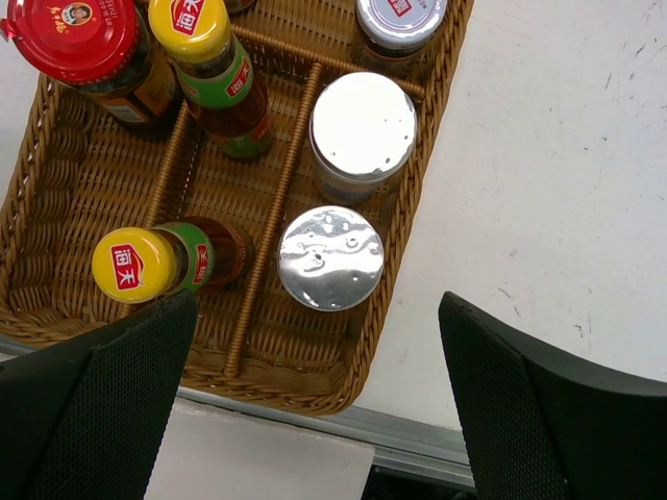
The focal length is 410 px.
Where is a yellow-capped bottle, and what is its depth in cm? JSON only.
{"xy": [223, 88], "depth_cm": 21.5}
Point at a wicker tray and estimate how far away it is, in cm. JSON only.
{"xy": [89, 179], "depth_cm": 35.2}
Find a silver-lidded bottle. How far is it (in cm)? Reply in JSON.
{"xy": [329, 250], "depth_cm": 21.7}
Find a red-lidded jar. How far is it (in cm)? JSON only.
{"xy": [94, 44], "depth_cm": 21.9}
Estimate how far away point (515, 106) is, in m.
0.386
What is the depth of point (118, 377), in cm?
9.6
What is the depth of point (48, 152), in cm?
30.8
